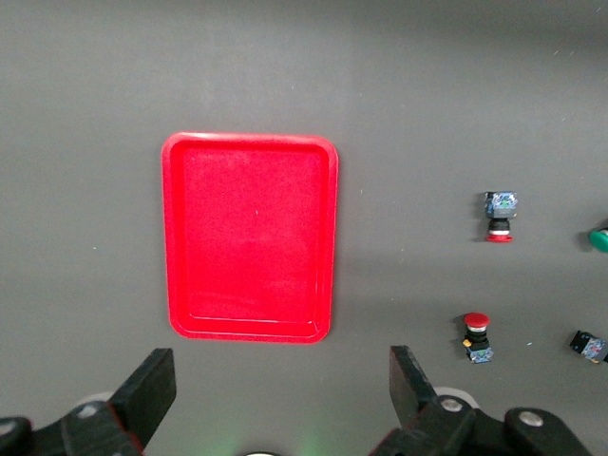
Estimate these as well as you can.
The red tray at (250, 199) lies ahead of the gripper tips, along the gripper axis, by 43.2 centimeters.
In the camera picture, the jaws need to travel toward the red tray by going up.
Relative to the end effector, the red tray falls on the left.
